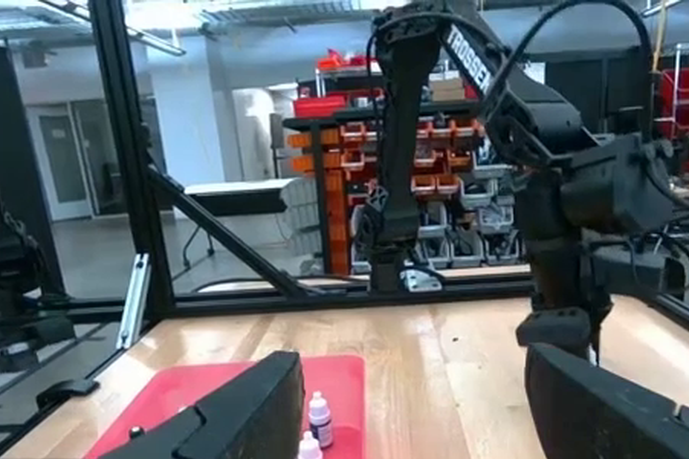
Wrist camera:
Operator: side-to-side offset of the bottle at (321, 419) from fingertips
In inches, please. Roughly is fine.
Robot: 2 inches to the left
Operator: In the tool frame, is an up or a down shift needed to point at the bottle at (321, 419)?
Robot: down
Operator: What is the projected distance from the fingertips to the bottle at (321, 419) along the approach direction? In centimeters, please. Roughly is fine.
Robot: roughly 26 centimeters
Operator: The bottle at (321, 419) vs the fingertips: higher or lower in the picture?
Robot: lower
